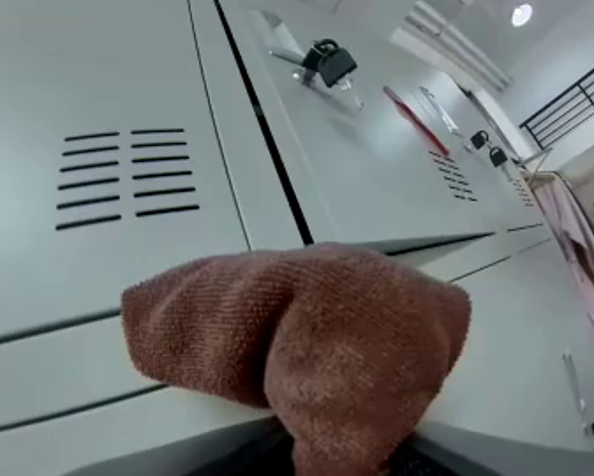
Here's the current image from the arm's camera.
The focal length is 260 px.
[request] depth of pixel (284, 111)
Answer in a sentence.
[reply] The depth is 6.3 inches.
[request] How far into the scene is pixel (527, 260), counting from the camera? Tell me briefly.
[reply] Depth: 10.9 inches.
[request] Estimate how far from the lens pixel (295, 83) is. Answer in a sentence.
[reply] That's 7.2 inches.
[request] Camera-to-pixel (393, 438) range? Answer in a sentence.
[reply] The camera is 2.2 inches from pixel (393, 438).
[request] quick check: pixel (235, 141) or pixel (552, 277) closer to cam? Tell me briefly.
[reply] Pixel (235, 141), it seems.
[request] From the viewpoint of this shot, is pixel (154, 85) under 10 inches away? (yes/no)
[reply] yes
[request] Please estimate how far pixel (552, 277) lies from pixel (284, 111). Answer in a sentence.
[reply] That's roughly 17.6 inches.
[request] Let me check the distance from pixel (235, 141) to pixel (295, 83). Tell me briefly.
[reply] Around 2.7 inches.
